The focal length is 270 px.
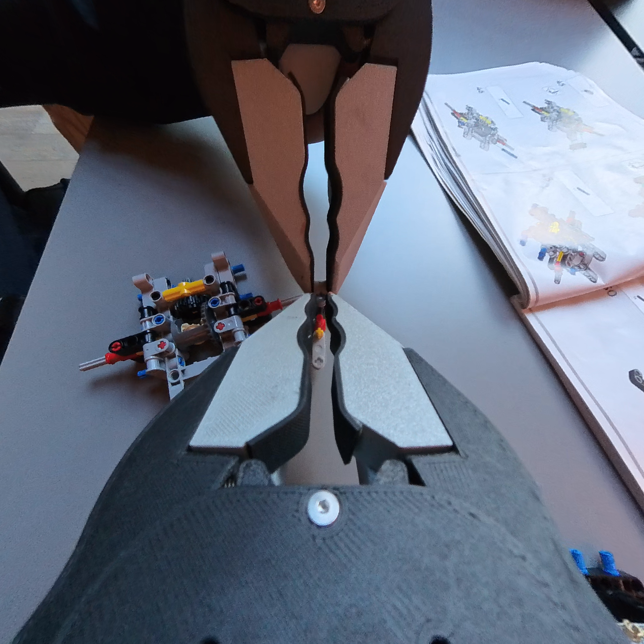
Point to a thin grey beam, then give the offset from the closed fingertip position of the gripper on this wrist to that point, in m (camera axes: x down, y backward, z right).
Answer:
(319,352), offset (0.032, -0.007, -0.001)

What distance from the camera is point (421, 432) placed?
6.8 centimetres

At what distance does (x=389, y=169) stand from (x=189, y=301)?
0.129m

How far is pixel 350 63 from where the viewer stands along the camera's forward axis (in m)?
0.116

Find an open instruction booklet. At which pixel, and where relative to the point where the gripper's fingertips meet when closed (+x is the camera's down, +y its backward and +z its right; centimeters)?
(540, 174), offset (-11.0, -7.5, 18.4)

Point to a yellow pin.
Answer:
(317, 333)

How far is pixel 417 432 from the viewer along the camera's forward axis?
0.068m

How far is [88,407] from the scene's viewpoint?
0.518 feet

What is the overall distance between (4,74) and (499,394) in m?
0.451

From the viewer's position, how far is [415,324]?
18.5 centimetres

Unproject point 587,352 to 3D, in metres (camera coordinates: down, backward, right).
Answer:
(0.020, -0.176, 0.173)

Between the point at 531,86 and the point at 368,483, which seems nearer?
the point at 368,483

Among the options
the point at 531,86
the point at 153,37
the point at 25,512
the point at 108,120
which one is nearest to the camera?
the point at 25,512

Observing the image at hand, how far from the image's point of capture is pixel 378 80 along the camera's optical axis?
0.108 meters

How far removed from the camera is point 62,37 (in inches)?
7.81

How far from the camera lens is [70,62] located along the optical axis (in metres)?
0.209

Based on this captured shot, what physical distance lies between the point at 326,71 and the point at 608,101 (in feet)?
1.117

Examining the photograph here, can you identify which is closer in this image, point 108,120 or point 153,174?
point 153,174

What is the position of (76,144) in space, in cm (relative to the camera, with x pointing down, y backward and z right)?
(-56.0, -85.3, -77.5)

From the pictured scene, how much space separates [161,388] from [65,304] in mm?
93
